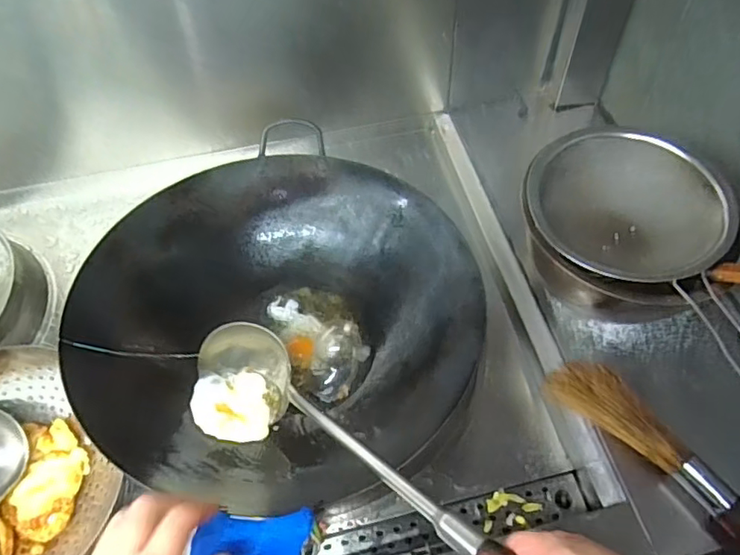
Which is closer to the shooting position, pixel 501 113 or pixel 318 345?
pixel 318 345

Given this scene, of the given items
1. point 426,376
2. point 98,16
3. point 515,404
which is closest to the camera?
point 426,376

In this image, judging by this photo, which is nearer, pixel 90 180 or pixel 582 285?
pixel 582 285

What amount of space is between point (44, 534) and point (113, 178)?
1.989 ft

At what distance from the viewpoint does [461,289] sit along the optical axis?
72.5 centimetres

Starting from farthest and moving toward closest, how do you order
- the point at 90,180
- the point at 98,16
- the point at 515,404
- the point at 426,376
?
the point at 98,16 → the point at 90,180 → the point at 515,404 → the point at 426,376

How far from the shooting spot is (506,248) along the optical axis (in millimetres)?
896

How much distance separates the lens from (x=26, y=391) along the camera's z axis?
30.24 inches

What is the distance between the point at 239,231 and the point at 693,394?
691mm

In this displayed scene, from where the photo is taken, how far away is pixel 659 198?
786 mm

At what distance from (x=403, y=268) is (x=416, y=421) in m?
0.237

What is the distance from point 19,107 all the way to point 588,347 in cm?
120.1

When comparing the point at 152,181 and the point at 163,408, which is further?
the point at 152,181

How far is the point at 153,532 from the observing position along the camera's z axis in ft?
1.302

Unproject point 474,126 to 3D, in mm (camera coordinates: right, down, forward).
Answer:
(195, -283, 1044)

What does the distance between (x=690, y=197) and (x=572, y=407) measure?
13.14 inches

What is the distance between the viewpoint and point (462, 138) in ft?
3.385

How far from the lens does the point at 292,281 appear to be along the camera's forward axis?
86.0 cm

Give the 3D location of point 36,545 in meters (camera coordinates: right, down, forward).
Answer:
(-0.402, 0.324, 0.685)

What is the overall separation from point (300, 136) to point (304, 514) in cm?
72.3

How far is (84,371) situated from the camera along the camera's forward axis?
63.7 centimetres

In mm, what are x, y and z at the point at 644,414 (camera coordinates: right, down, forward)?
(335, 167, 674)

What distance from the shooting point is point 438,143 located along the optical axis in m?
1.054
